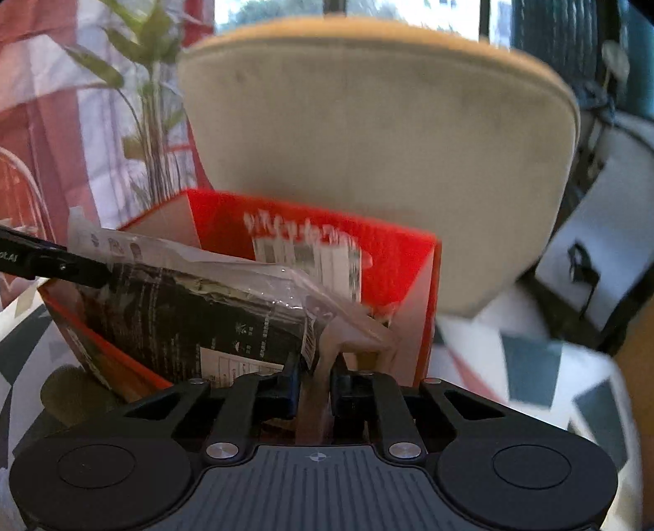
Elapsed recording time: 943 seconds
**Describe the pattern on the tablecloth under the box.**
Geometric shapes, including triangles

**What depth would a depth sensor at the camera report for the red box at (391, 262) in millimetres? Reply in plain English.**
306 millimeters.

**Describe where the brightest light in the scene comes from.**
The window in the background

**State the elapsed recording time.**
The elapsed recording time is 943 seconds.

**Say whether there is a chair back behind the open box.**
Yes, there is.

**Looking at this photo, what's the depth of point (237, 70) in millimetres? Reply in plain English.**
Roughly 228 millimeters from the viewpoint.

